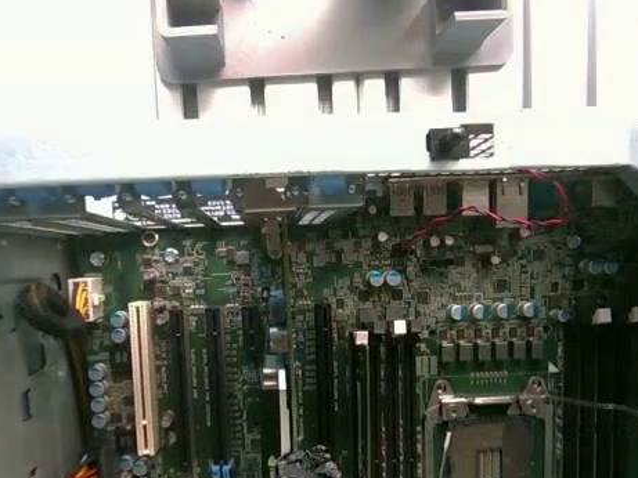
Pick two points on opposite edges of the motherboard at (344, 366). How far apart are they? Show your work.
Real size ≈ 27.4 cm
Edge pixels: (89, 370), (567, 363)
Size in the image = √((567 − 89)² + (370 − 363)²) = 478 px
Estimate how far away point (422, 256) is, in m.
0.31
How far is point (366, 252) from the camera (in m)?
0.31
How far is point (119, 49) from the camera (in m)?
0.32
